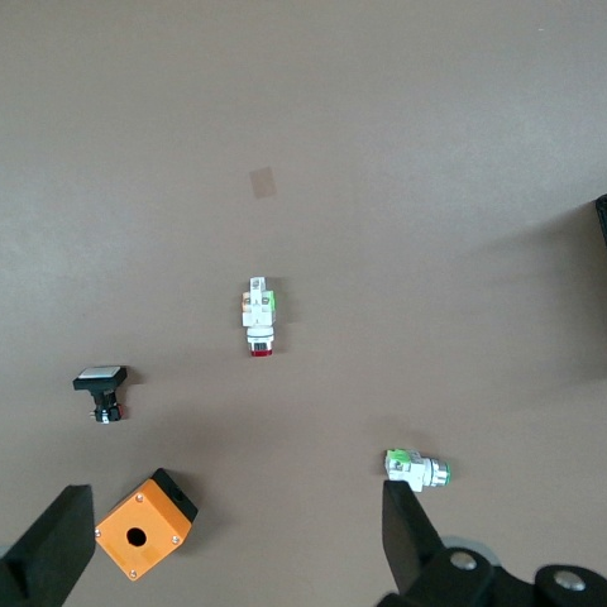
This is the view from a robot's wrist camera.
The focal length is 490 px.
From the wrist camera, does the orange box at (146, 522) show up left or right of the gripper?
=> left
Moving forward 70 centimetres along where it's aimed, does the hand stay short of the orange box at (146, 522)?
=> no
